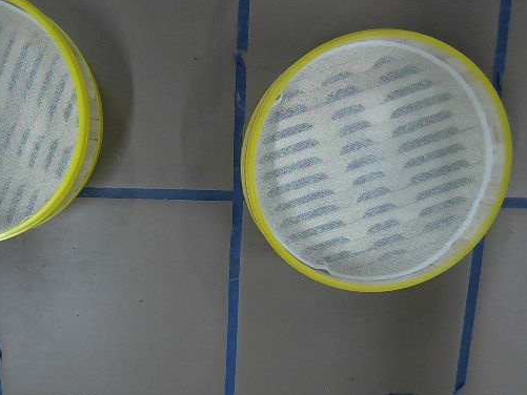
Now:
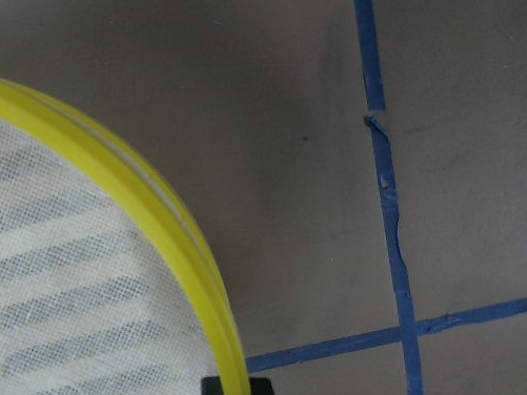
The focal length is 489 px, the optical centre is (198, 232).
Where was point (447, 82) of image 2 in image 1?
[289, 42]
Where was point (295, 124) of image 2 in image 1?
[190, 48]
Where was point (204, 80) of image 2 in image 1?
[141, 10]
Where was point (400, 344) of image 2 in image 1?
[232, 203]
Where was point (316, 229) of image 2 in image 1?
[192, 117]
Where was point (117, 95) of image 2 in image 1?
[88, 8]
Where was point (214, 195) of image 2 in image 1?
[134, 82]
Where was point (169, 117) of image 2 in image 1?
[116, 28]
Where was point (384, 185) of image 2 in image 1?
[239, 98]
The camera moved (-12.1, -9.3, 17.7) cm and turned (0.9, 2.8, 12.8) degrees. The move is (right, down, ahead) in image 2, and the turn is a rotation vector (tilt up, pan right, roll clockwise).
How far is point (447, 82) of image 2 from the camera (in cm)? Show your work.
Same point in image 1: (289, 42)
Lens distortion: small
Without the rotation = (289, 42) rotated by (-0.9, -2.8, -12.8) degrees = (221, 39)
Shift in x = 221 - 447 = -226 px
Pixels from centre = 221 - 198 = 23 px
Depth = (focal length · move right - pixels from centre · move ahead) / shift = (489 · (-12.1) - 23 · 17.7) / (-226) = (-5916.9 - 407.1) / (-226) = -6324 / (-226) = 28.0 cm
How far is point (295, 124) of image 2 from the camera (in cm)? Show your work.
Same point in image 1: (190, 48)
Lens distortion: small
Without the rotation = (190, 48) rotated by (-0.9, -2.8, -12.8) degrees = (127, 65)
Shift in x = 127 - 295 = -168 px
Pixels from centre = 127 - 198 = -71 px
Depth = (focal length · move right - pixels from centre · move ahead) / shift = (489 · (-12.1) - (-71) · 17.7) / (-168) = (-5916.9 - (-1256.7)) / (-168) = -4660.2 / (-168) = 27.7 cm
